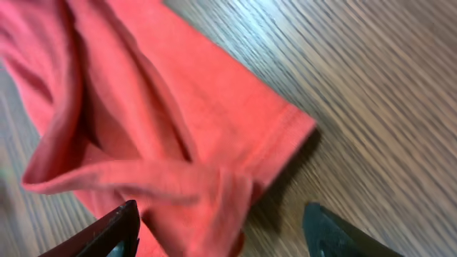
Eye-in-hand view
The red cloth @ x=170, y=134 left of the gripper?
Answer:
yes
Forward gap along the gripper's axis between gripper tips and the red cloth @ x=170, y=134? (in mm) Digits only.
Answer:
40
